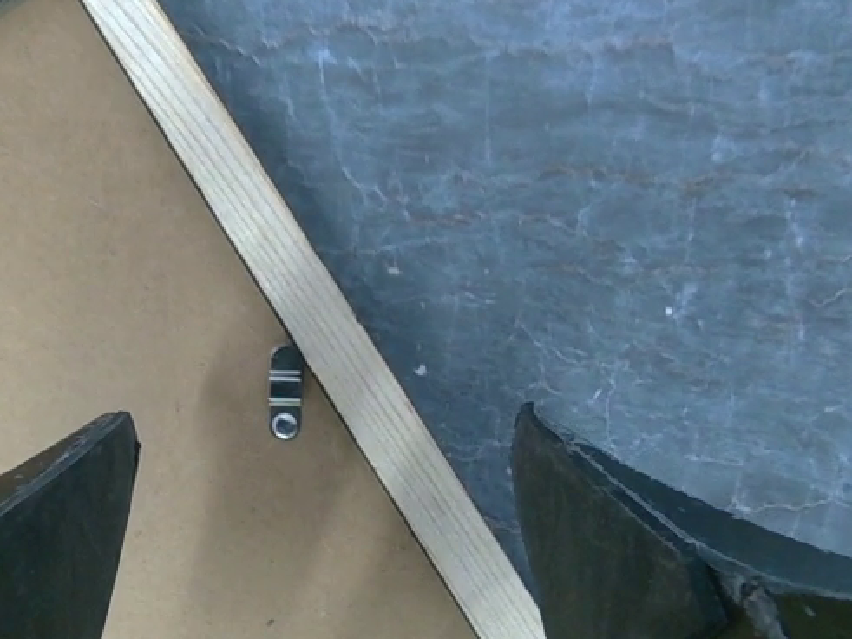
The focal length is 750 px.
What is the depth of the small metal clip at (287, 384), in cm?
18.4
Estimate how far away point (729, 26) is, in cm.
18.4
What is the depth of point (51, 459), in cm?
11.5
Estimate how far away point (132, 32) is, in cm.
17.3
